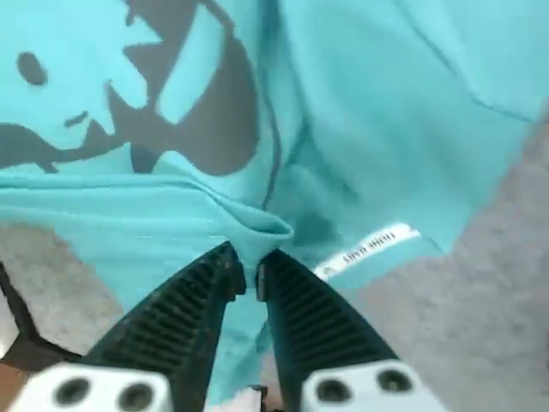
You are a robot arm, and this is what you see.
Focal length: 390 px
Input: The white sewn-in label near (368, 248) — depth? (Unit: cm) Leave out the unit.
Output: 17.6
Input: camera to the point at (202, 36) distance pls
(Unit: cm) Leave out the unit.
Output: 13.2
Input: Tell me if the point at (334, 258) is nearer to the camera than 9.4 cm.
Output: No.
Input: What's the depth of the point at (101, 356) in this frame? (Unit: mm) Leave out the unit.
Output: 82
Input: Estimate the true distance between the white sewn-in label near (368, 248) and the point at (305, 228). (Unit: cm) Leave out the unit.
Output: 3.0
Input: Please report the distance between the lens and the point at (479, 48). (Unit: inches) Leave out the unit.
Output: 5.1
